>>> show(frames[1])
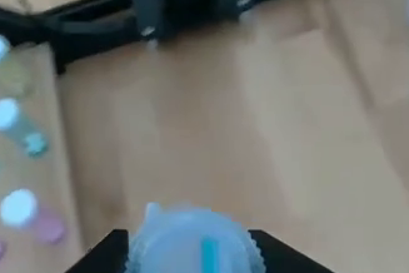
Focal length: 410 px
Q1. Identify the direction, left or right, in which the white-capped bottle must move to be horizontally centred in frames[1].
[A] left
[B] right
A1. [B] right

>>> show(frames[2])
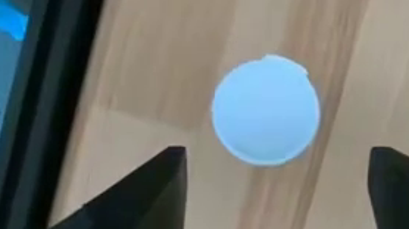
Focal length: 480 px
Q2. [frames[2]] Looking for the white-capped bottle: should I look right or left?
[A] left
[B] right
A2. [B] right

